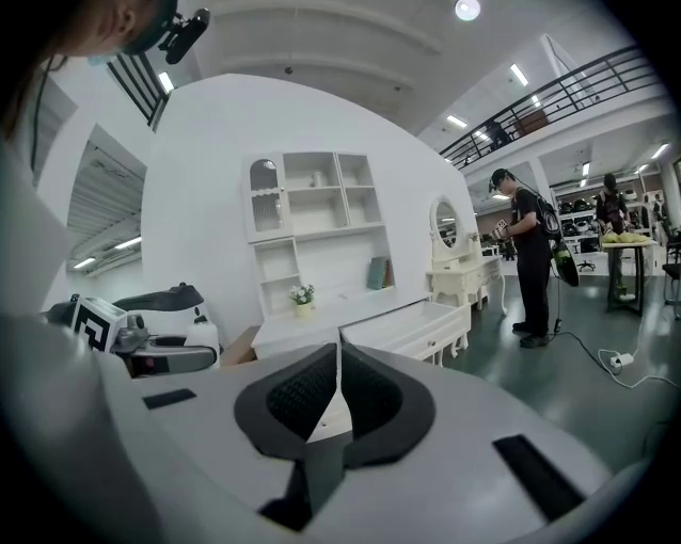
Estimate the real-world distance between the white desk at (318, 318) and point (409, 368). Report lengths in cm. Answer in JSON.
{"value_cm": 83.7}
how far away is the desk drawer at (414, 316) from the camera in this shot
Report lengths in cm. Answer in JSON.
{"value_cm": 90.2}
Which of these is closer to the viewer: point (196, 226) or point (231, 377)? Answer in JSON.
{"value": "point (231, 377)"}
